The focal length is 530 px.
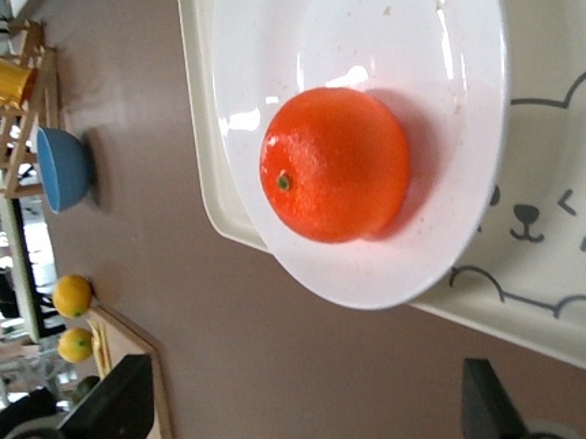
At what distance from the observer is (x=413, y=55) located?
0.23 metres

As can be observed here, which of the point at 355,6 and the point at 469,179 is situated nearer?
the point at 469,179

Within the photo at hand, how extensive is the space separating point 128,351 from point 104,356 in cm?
18.1

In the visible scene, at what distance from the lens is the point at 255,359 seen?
472 mm

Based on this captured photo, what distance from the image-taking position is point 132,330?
818 mm

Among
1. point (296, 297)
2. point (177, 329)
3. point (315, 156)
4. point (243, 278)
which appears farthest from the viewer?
point (177, 329)

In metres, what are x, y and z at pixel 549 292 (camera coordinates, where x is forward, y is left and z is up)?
(0.210, -0.106, -0.030)

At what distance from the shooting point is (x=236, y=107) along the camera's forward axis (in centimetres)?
35.7

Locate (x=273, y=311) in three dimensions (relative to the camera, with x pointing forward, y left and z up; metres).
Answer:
(0.427, 0.015, -0.072)

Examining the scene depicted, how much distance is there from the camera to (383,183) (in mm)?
232

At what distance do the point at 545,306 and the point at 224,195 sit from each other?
0.29m

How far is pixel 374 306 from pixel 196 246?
0.31m

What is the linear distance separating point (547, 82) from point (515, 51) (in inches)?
0.75

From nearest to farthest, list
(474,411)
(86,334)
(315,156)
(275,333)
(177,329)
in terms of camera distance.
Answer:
(474,411) < (315,156) < (275,333) < (177,329) < (86,334)

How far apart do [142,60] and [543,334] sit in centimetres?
48.4

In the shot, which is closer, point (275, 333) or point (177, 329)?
point (275, 333)

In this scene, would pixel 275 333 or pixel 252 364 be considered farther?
pixel 252 364

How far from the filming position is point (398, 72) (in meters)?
0.25

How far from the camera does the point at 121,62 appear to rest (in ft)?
2.02

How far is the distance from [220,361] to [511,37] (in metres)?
0.44

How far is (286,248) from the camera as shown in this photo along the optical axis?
12.74 inches

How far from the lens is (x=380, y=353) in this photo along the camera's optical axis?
0.32 m

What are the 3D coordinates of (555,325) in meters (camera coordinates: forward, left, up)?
(0.211, -0.108, -0.044)
